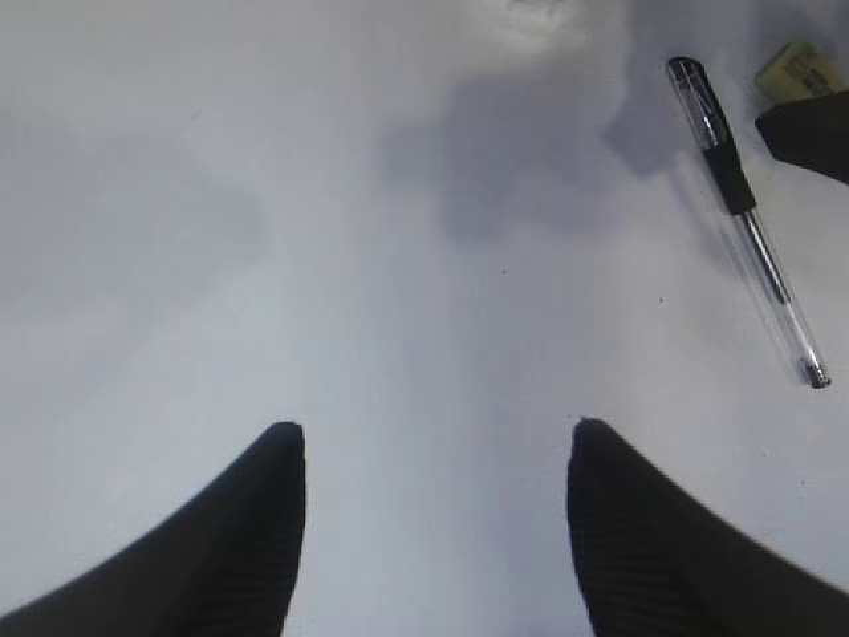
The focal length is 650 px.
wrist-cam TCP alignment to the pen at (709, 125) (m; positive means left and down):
[-0.111, -0.042]
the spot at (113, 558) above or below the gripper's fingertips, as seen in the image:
below
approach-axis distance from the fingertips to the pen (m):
0.171
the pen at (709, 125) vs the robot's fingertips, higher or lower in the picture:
higher
